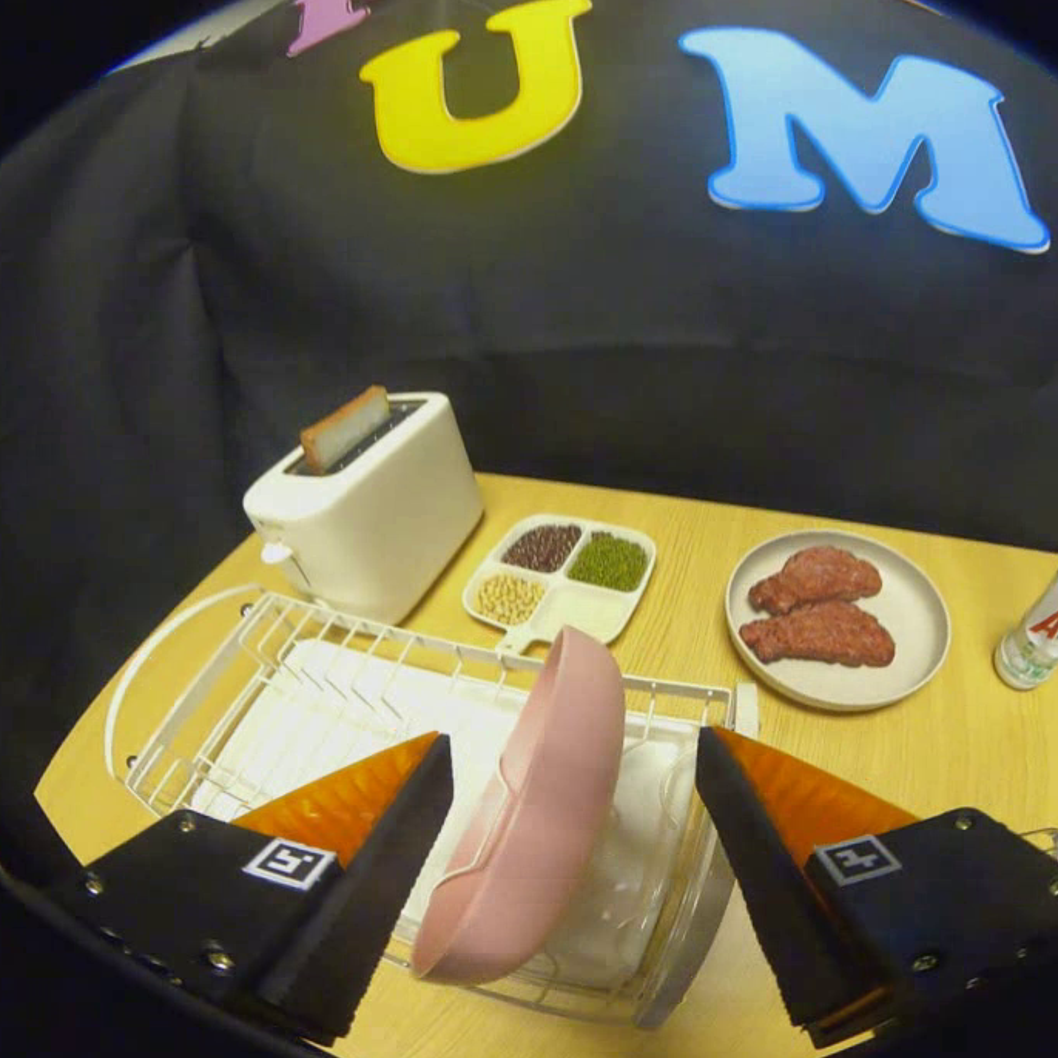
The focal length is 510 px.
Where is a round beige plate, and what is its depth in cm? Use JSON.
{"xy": [915, 630], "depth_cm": 38.0}
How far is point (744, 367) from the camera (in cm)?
51.1
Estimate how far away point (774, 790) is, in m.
0.10
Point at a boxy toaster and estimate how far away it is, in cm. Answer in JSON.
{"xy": [374, 506], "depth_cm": 39.9}
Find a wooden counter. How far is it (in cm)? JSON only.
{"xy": [969, 745], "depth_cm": 28.1}
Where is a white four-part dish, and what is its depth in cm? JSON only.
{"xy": [562, 582], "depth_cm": 47.3}
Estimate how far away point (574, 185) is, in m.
0.42
